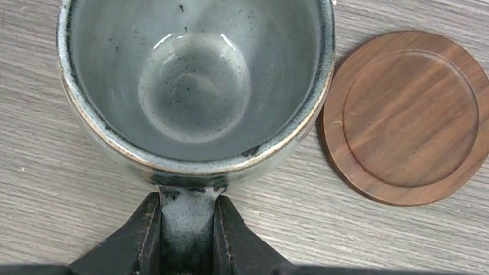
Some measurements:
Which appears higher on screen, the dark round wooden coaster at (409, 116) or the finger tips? The dark round wooden coaster at (409, 116)
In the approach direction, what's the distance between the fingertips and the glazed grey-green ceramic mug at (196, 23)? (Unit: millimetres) Around 45mm
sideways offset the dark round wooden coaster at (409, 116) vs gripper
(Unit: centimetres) Right 11.4cm
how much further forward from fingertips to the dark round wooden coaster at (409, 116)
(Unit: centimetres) Around 5.9cm
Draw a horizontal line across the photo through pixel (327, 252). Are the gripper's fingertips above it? Yep
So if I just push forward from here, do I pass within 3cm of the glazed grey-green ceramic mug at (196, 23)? Nope
